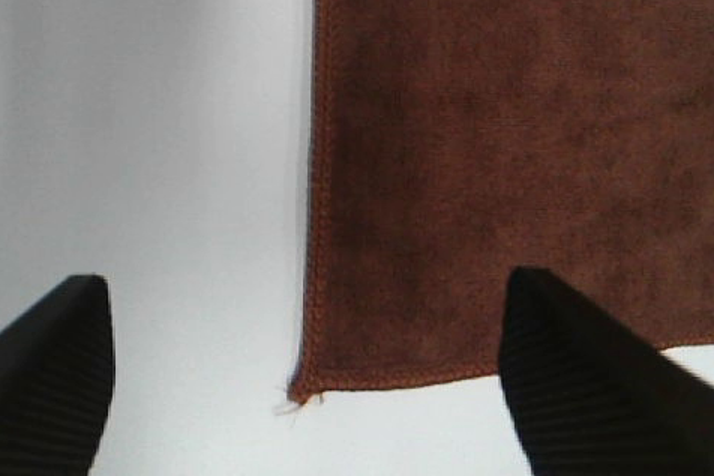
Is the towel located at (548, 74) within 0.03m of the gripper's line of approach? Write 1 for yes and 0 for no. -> 0
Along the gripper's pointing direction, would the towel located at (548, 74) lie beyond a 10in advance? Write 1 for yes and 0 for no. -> 0
